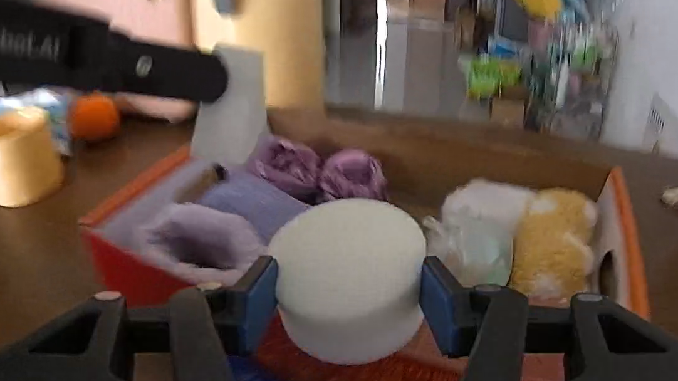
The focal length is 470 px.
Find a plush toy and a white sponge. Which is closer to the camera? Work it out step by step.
Plush toy: at (554, 260), depth ≈ 27.0 cm
White sponge: at (349, 257), depth ≈ 12.6 cm
Depths: 12.6 < 27.0
Closer to the camera: white sponge
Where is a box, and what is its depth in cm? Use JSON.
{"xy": [426, 164], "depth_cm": 39.4}
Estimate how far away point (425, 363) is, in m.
0.182
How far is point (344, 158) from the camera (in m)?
0.389
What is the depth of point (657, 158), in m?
0.497
